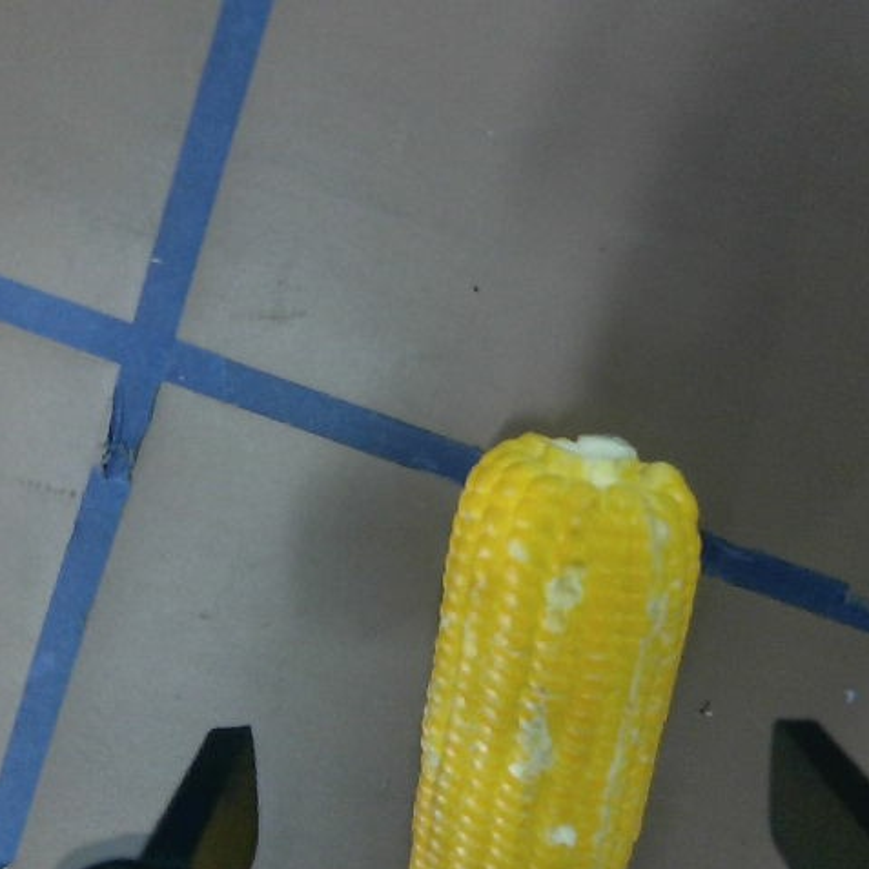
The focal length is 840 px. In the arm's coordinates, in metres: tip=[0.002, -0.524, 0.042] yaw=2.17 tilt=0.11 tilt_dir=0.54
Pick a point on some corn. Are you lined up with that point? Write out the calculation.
Corn: pixel (563, 656)
Going straight down, the gripper lands at: (504, 733)
Offset right in the image ≈ 0.010 m
Offset up in the image ≈ 0.017 m
Image right, in the arm's axes = (cos(yaw), sin(yaw)) = (cos(2.17), sin(2.17)) = (-0.564, 0.826)
Image up, in the arm's axes = (-sin(yaw), cos(yaw)) = (-0.826, -0.564)
Move = offset right × image right + offset up × image up = 0.010 × (-0.564, 0.826) + 0.017 × (-0.826, -0.564) = (-0.020, -0.001) m
Target = tip + move = (0.002, -0.524) + (-0.020, -0.001) = (-0.018, -0.525) m
Distance to move = √((-0.020)² + (-0.001)²) = 0.02002 m
Lined up (within 0.02 m)? 0.02002 ≥ 0.02, so no
